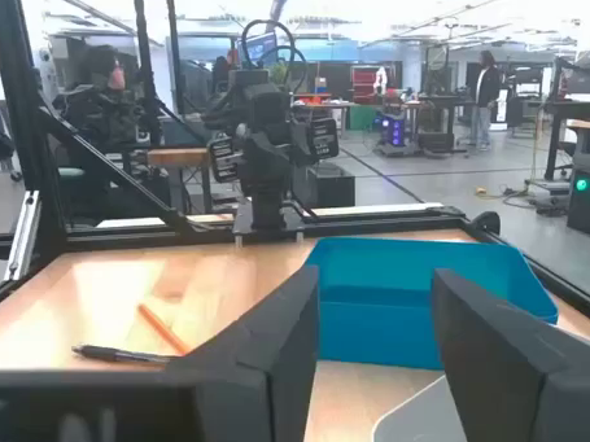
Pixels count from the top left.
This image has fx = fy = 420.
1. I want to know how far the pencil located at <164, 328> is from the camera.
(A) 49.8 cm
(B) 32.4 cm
(A) 49.8 cm
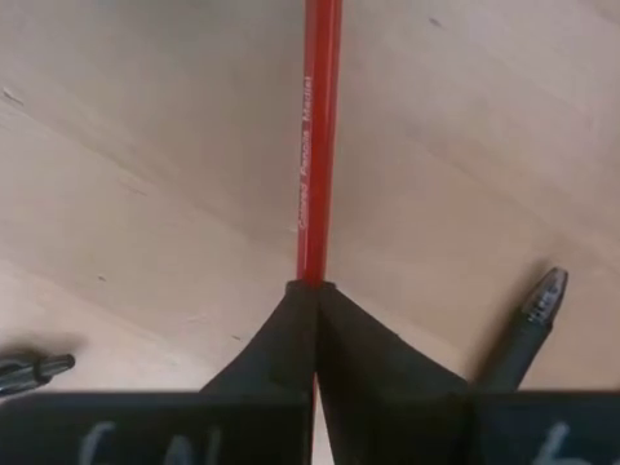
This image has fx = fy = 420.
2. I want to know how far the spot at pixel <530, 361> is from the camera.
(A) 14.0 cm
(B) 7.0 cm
(A) 14.0 cm
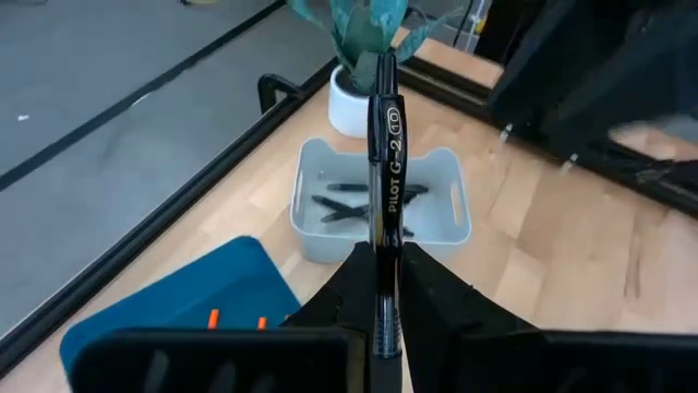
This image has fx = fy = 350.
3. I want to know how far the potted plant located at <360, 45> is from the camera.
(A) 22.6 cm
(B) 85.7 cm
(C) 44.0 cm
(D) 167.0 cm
(C) 44.0 cm
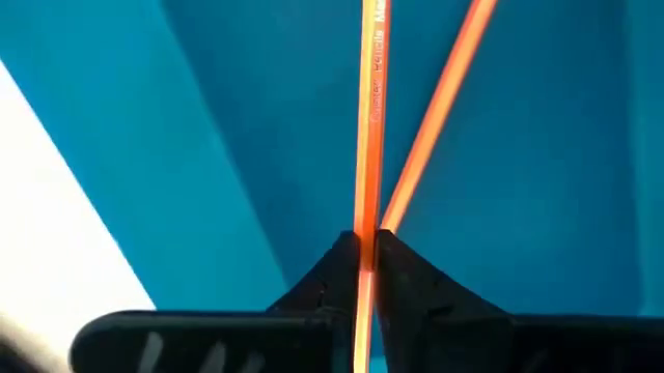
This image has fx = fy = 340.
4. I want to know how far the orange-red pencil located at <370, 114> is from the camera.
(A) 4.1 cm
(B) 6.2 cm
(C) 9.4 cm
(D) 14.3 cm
(C) 9.4 cm
